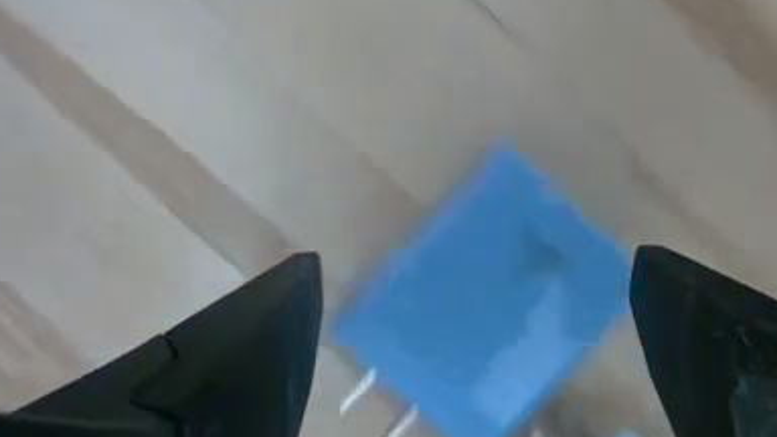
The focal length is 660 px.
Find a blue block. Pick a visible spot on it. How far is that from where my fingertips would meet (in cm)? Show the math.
Where the fingertips would meet: pixel (485, 280), depth: about 11.0 cm
Blue block: pixel (476, 318), depth: about 14.1 cm
Ahead = object depth - fingertip depth = 14.1 - 11.0 = 3.1 cm
Right of the fingertips: about 0.1 cm
Down from the fingertips: about 1.4 cm
Straight-line distance = sqrt(ahead^2 + right^2 + down^2) = sqrt(3.1^2 + 0.1^2 + 1.4^2) = 3.4 cm
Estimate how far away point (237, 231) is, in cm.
16.7
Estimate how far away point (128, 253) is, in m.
0.167
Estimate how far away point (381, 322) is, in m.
0.142
